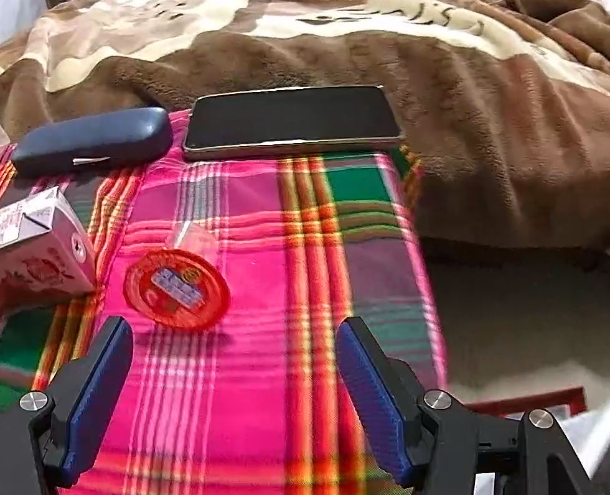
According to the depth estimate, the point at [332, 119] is 26.7 cm from the camera.
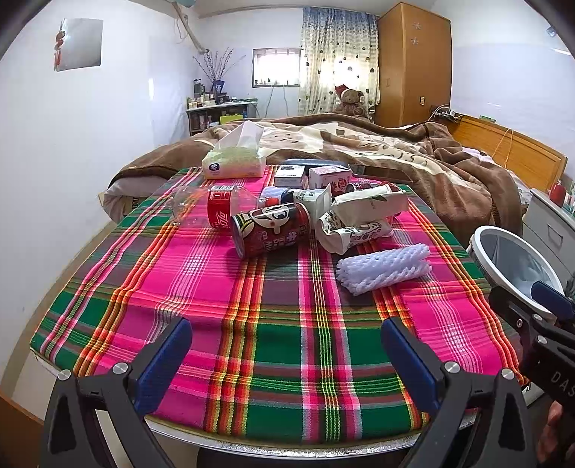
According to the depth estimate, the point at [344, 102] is 230.8 cm from the camera.
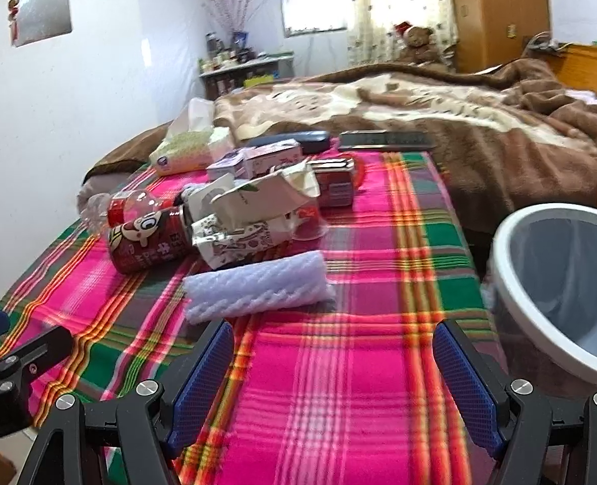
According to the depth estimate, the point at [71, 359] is 20.3 cm from the camera.
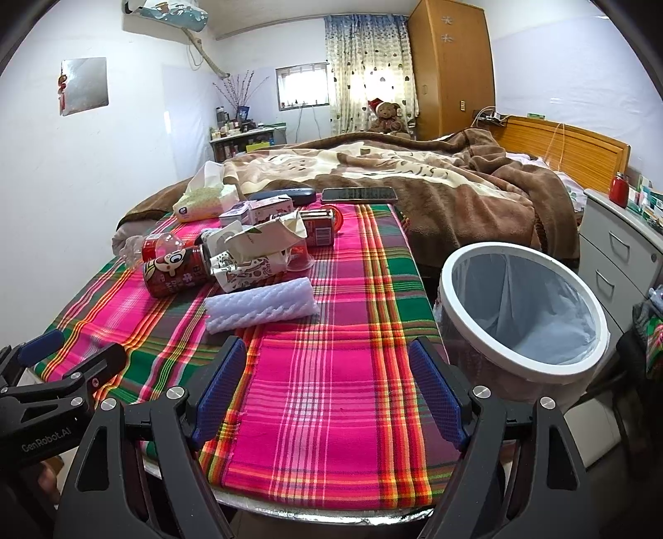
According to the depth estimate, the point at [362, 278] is 28.6 cm from the camera.
